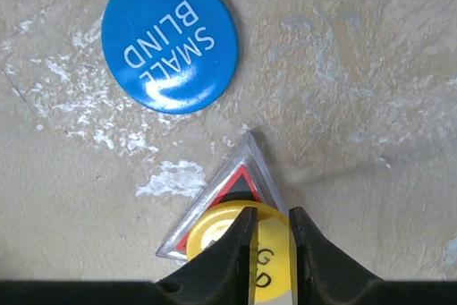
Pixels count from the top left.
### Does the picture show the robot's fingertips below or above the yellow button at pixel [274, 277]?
above

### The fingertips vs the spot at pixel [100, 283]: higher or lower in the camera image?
higher

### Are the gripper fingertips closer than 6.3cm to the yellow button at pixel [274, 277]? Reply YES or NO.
YES

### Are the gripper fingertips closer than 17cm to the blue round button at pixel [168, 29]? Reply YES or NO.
YES

